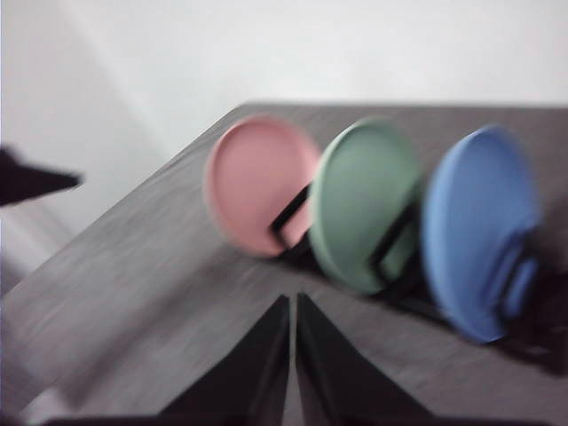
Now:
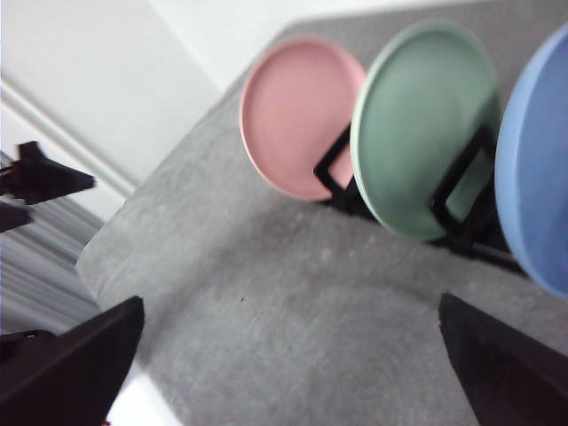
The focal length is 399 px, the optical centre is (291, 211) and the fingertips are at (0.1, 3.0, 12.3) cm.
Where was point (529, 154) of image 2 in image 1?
[449, 223]
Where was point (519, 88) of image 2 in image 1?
[441, 172]
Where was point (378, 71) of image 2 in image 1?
[334, 150]
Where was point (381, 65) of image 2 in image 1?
[336, 144]
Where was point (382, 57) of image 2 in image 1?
[337, 139]
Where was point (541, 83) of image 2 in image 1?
[457, 171]
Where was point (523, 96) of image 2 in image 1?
[445, 176]
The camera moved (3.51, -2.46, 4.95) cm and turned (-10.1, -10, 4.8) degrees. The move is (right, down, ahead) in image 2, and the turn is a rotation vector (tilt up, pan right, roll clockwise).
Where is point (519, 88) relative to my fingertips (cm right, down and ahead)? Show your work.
Match in image 1: (441, 172)
Lens distortion: small
Without the rotation = (441, 172) rotated by (10.1, 10, -4.8) degrees = (527, 75)
Parallax in y = 75 - 88 = -13 px
Pixels from centre = 75 - 211 = -136 px
Depth = (focal length * move down - pixels from centre * move ahead) / parallax = (399 * (-2.46) - (-136) * 4.95) / (-13) = (-981.54 - (-673.2)) / (-13) = -308.34 / (-13) = 23.7 cm
Right of the camera = (x - centre x) * depth / focal length = (519 - 291) * 23.7 / 399 = 13.5 cm
Down from the camera = (y - centre y) * depth / focal length = (88 - 211) * 23.7 / 399 = -7.3 cm
From the fingertips = (right, down, depth) - fingertips = (13.5, -7.3, 23.7) - (0.1, 3.0, 12.3) = (13.4, -10.3, 11.4) cm
If I closed now, would that point be between the fingertips? no
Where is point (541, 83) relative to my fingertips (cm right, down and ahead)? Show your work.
Match in image 1: (457, 171)
Lens distortion: small, but the parallax is too slight for a reliable depth
Estimated depth ~ 24.7 cm
Right of the camera = (x - centre x) * depth / focal length = (541 - 291) * 24.7 / 399 = 15.5 cm
Down from the camera = (y - centre y) * depth / focal length = (83 - 211) * 24.7 / 399 = -7.9 cm
From the fingertips = (right, down, depth) - fingertips = (15.5, -7.9, 24.7) - (0.1, 3.0, 12.3) = (15.4, -10.9, 12.4) cm
If I closed now, would that point be between the fingertips? no
